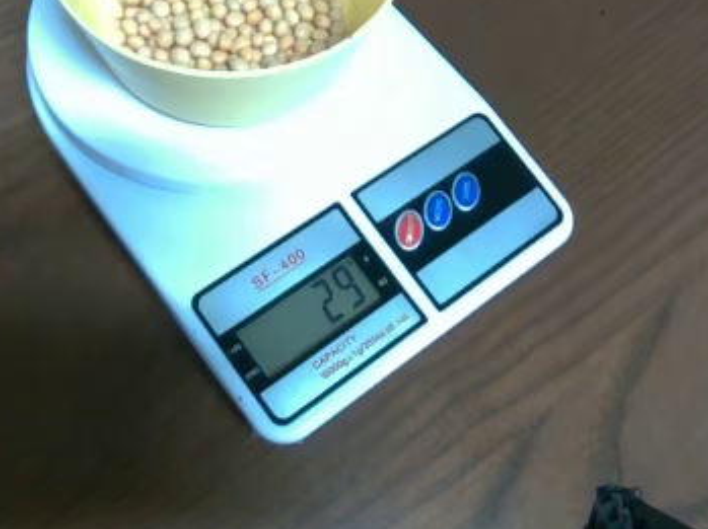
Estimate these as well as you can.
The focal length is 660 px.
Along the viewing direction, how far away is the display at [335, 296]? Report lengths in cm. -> 23.9 centimetres
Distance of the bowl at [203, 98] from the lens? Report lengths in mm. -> 209 millimetres
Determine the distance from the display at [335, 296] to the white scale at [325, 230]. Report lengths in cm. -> 2.6 centimetres
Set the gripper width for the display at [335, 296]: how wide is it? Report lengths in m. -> 0.020 metres
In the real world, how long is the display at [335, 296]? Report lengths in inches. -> 2.0 inches
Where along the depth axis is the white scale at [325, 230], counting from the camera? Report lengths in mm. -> 244 millimetres
